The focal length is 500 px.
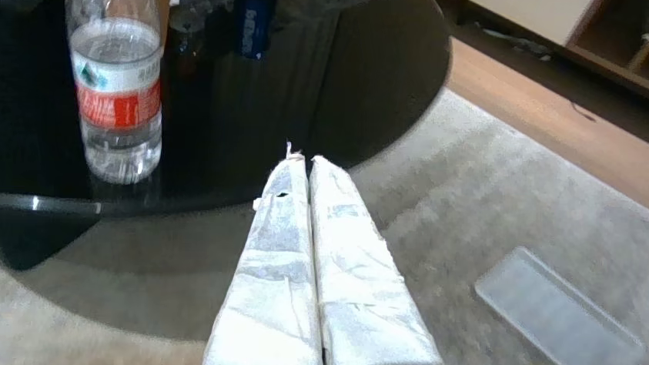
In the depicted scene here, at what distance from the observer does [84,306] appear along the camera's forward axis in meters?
0.759

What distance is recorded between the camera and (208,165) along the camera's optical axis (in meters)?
0.450

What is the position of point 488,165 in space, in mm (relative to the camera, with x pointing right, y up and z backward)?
(392, 40, -1276)

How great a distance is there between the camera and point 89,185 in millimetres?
398

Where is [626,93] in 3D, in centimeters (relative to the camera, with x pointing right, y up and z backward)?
(94.5, 27.9, -171.7)

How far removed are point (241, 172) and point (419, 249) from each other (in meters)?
0.647

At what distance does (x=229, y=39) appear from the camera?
61.3cm

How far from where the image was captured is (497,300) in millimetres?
974

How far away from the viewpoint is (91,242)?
0.843 meters

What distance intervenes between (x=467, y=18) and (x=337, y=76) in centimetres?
142.8

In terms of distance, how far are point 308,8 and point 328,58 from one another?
127mm

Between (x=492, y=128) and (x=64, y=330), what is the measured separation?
3.760 ft

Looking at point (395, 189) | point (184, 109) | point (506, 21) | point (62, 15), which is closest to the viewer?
point (184, 109)

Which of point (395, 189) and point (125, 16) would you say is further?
point (395, 189)

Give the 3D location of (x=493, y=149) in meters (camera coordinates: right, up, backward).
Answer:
(0.420, 0.081, -1.330)

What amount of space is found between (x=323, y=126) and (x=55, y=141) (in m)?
0.265

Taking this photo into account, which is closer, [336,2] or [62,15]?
[62,15]

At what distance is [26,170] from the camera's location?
393 mm

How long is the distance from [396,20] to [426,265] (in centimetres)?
47.7

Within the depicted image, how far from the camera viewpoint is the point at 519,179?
49.74 inches

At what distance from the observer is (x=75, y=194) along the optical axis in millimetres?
386

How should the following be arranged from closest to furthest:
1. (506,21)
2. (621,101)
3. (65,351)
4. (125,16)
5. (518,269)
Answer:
(125,16), (65,351), (518,269), (621,101), (506,21)

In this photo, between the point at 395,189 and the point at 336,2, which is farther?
the point at 395,189
